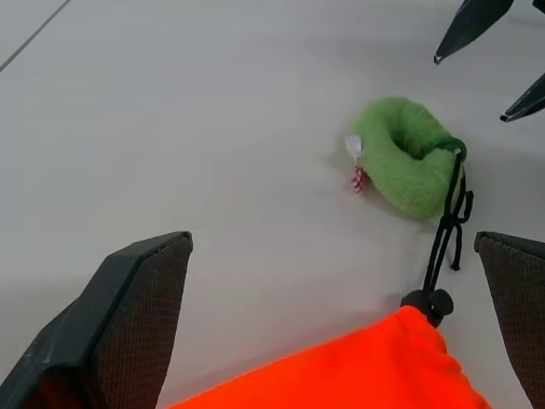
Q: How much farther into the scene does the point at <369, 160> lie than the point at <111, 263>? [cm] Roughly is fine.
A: 13 cm
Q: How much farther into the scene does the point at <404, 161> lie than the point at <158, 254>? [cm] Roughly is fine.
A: 12 cm
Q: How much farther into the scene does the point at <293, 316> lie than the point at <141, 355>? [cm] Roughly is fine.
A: 8 cm
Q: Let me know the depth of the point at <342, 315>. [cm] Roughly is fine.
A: 16 cm
